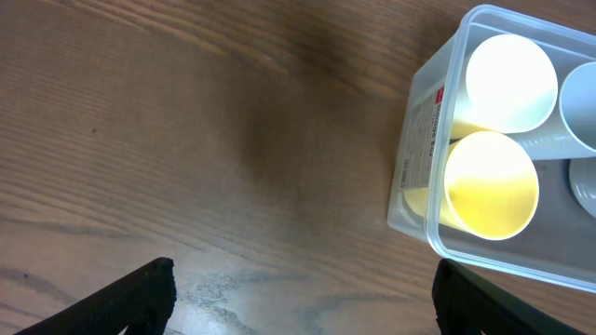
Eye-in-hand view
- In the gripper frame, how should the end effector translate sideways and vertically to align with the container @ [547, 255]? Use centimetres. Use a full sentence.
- To center the container @ [547, 255] on the tool axis, the gripper moves 25.7 centimetres right and 14.7 centimetres down.
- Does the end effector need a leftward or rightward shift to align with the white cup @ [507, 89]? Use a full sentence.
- The white cup @ [507, 89] lies to the gripper's right.
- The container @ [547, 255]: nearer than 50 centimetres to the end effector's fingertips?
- yes
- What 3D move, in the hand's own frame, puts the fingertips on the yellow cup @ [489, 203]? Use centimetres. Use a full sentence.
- The fingertips will meet the yellow cup @ [489, 203] after a gripper-frame move of 15.4 centimetres right, 6.1 centimetres down and 13.6 centimetres forward.
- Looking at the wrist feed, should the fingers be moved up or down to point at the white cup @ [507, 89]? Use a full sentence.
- In the wrist camera image, pointing straight at the white cup @ [507, 89] requires the gripper to move up.
